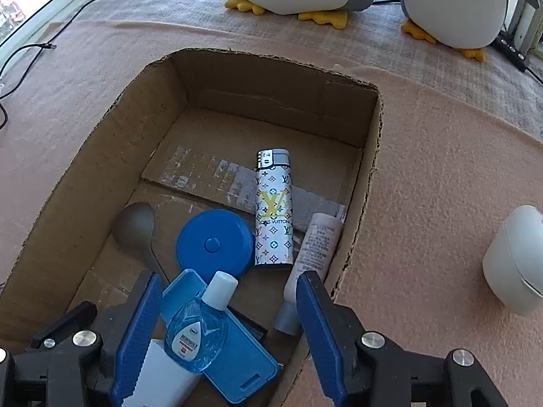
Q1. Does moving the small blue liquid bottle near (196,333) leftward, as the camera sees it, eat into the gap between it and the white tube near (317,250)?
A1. no

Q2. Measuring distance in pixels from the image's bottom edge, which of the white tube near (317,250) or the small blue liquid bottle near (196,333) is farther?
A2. the white tube

